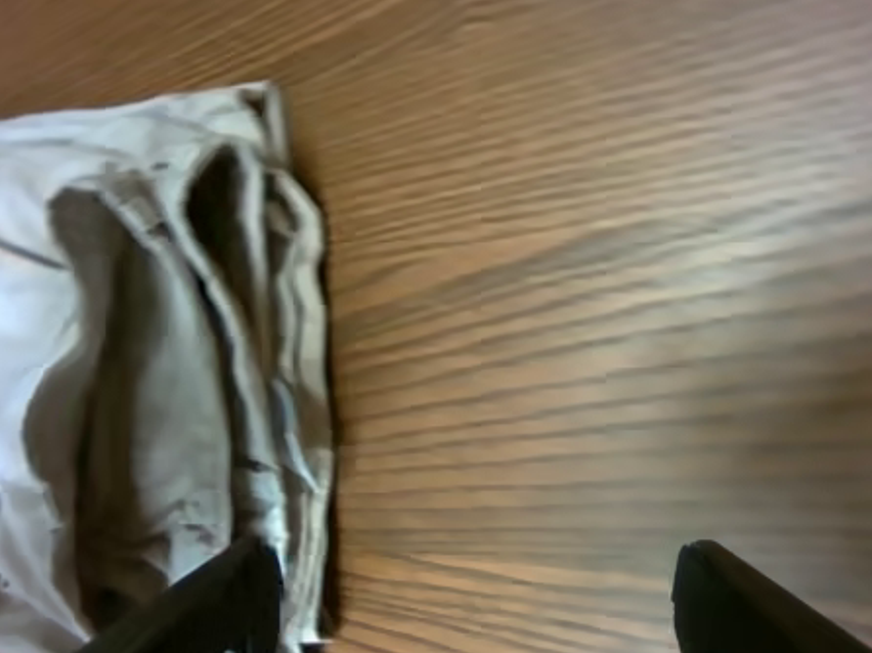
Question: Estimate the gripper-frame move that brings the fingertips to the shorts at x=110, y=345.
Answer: left: 0.151 m, down: 0.038 m and forward: 0.163 m

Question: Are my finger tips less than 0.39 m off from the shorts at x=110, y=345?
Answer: yes

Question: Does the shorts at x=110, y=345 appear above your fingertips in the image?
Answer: yes

